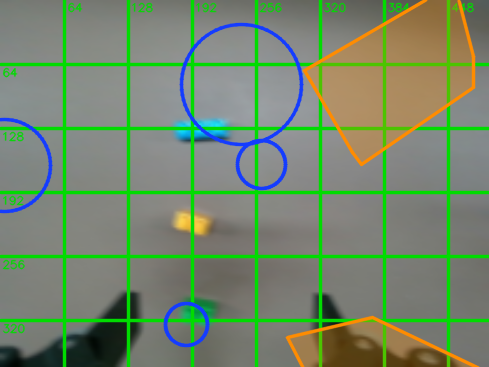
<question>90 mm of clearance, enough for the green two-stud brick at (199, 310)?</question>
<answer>yes</answer>
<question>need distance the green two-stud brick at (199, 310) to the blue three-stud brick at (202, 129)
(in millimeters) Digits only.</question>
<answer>352</answer>
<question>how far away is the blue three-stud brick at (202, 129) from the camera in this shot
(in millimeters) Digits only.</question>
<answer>541</answer>
